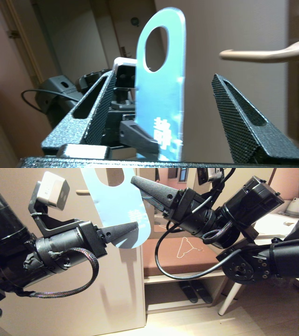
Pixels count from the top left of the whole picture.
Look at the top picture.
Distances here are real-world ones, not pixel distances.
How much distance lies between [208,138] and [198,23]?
0.47 metres

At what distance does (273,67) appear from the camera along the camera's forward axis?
0.27m

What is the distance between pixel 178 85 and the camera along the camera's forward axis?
0.13 meters

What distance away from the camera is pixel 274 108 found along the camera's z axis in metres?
0.29

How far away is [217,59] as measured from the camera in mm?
439

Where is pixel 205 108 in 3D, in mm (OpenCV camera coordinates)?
(225, 100, 610)

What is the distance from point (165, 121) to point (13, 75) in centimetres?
143.4

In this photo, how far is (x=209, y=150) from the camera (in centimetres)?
67.4

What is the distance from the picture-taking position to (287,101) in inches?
9.98

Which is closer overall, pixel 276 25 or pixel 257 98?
pixel 276 25

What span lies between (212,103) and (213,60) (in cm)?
16.5

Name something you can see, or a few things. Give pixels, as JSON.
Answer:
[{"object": "door handle", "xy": [259, 55]}]

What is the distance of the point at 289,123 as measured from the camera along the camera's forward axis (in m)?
0.26

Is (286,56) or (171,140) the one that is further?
(286,56)

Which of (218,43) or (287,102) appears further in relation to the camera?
(218,43)

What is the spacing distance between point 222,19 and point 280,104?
230mm

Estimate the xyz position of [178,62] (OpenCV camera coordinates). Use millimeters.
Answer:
(25, -20, 135)

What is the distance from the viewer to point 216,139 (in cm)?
56.9
